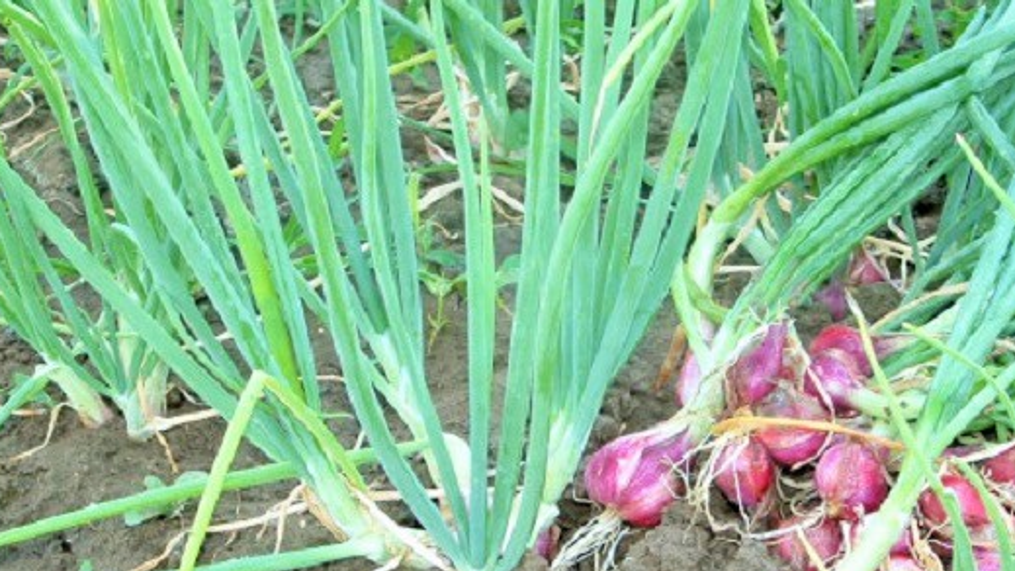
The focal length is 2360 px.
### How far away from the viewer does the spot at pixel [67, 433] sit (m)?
0.884 meters.

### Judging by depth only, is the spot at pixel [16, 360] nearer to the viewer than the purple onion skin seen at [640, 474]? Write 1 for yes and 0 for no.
0

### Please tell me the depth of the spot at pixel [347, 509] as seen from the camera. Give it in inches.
30.1 inches.

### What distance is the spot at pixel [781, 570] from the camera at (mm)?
776 millimeters.

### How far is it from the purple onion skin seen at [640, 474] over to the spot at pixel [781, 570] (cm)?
5.8 centimeters.

